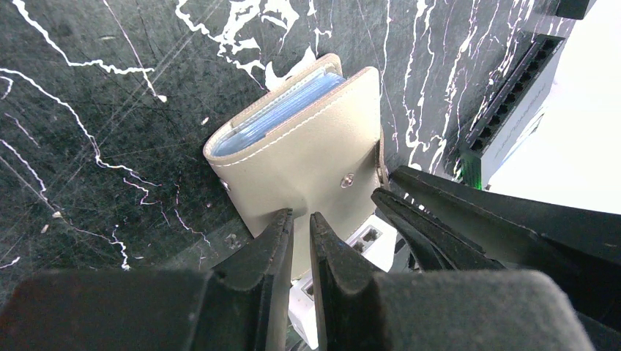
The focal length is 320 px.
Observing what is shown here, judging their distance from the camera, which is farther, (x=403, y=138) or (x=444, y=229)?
(x=403, y=138)

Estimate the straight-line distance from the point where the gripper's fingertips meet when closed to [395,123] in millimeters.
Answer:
108

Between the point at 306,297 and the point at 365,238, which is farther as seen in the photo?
the point at 365,238

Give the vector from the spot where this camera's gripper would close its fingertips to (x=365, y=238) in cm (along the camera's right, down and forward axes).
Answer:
(5.0, 2.9, 10.1)

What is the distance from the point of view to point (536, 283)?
0.109 ft

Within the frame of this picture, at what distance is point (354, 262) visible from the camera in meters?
0.09

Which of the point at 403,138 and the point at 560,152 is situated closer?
the point at 403,138

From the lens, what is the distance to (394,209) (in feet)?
0.46

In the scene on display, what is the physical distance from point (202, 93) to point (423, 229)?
9.9 centimetres

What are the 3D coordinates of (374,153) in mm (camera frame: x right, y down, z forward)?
(36, -13, 164)

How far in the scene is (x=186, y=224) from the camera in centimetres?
13.3

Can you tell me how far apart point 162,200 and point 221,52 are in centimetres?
5.9

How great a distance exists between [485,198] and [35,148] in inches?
5.91

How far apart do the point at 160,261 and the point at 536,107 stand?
18.32 inches

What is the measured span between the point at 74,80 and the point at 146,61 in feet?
0.06

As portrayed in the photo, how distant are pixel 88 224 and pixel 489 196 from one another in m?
0.15

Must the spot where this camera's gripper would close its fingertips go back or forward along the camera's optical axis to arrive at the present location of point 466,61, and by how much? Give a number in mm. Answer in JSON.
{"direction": "forward", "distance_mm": 99}

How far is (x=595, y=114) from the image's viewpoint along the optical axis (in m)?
0.51

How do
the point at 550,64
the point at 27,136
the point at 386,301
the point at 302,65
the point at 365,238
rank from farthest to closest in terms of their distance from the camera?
the point at 550,64
the point at 365,238
the point at 302,65
the point at 27,136
the point at 386,301

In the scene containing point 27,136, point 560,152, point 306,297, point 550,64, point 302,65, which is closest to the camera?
point 27,136

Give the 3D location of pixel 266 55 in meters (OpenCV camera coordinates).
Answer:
(-0.014, -0.047, 0.120)

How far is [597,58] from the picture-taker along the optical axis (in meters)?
0.46

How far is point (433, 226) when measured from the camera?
0.417 ft

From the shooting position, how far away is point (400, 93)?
20.1cm

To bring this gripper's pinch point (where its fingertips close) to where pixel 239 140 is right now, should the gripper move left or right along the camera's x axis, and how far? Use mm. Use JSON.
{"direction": "left", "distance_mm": 23}

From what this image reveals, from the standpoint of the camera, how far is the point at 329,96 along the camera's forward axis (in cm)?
12.3

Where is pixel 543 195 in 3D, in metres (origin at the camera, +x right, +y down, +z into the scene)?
(0.499, 0.036, 0.653)
